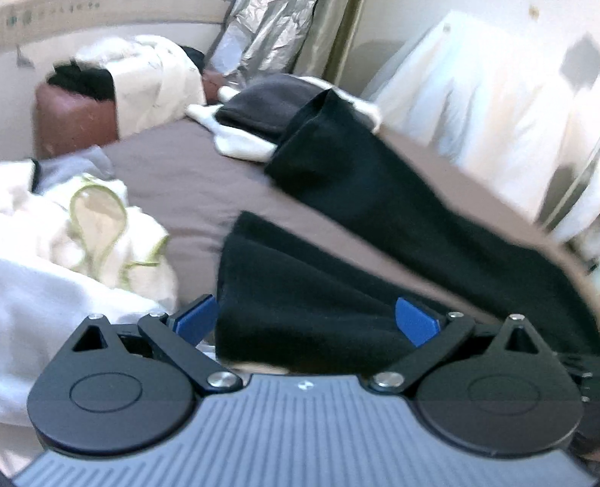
Next, the distance between the surface at (406, 58) and the brown bed at (178, 178). A rough figure will do.
=> about 107 centimetres
Report the point-to-point distance between the surface at (204, 219) and the surface at (297, 128). A rough figure will do.
=> about 21 centimetres
The surface at (402, 7) farther than the surface at (278, 460) by? A rough figure will do.
=> about 95 centimetres
Distance from the surface at (270, 10) to the surface at (402, 7)? A rough figure will do.
=> about 71 centimetres
closer one? the surface at (224, 392) / the brown bed at (178, 178)
=> the surface at (224, 392)
Along the viewing direction, how far away is the surface at (204, 219)? A rough figure will do.
=> about 35 centimetres
How far off is the surface at (297, 128) from whoever took this picture? A rough figure will do.
=> about 43 centimetres
